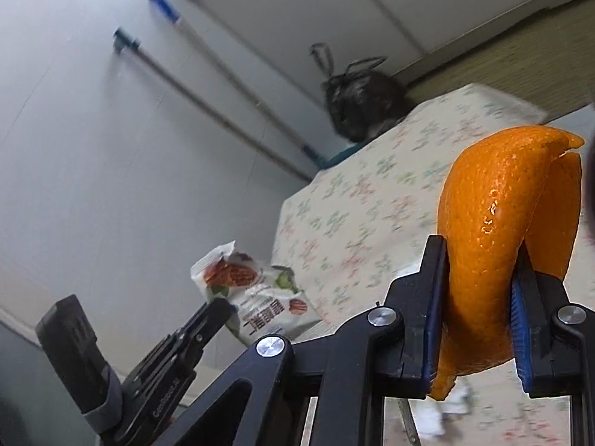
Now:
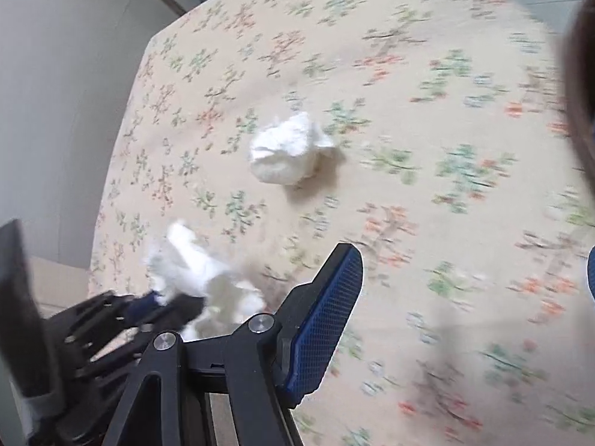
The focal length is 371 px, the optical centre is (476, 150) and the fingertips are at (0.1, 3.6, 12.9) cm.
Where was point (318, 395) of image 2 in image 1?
[448, 436]
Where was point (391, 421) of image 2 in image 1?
out of view
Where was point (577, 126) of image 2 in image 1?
[593, 238]
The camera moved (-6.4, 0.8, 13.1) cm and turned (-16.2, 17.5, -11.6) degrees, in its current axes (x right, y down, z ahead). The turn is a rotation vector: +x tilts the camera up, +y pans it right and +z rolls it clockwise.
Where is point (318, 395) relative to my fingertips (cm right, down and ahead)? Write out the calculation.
Same point in image 1: (448, 436)
Lens distortion: too large to triangulate
Depth ≈ 20.4 cm
Right of the camera ≈ -11.2 cm
Down from the camera ≈ 17.5 cm
Offset = (right, down, depth) - fingertips = (-11.2, 17.5, 20.4) - (0.1, 3.6, 12.9) = (-11.3, 13.9, 7.5) cm
Is that point where the fingertips would close? no
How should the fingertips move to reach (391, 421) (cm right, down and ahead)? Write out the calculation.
Same point in image 1: out of view, so can't triangulate
Depth ≈ 19.3 cm
Right of the camera ≈ -5.6 cm
Down from the camera ≈ 18.0 cm
Offset = (right, down, depth) - fingertips = (-5.6, 18.0, 19.3) - (0.1, 3.6, 12.9) = (-5.7, 14.4, 6.4) cm
Is that point where the fingertips would close? no
